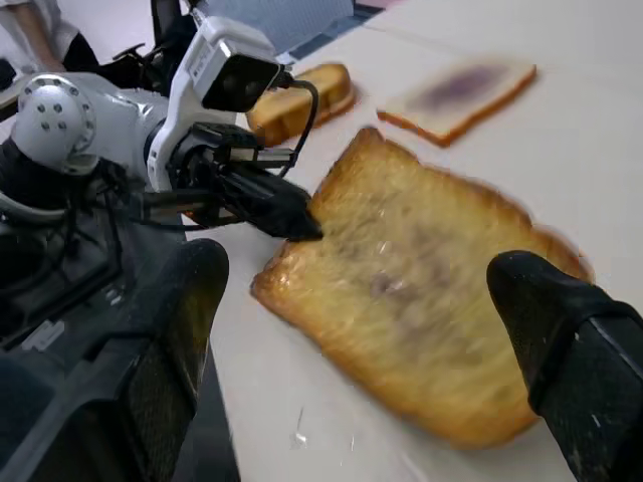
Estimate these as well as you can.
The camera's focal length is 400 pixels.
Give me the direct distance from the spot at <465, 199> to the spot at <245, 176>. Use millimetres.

117 mm.

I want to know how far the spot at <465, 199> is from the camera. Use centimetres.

19.4 cm.

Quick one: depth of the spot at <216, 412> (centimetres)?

25.0 cm.

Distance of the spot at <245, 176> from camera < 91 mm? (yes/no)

No.

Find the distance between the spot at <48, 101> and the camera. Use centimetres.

26.0 cm.

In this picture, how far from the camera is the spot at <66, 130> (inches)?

10.5 in.

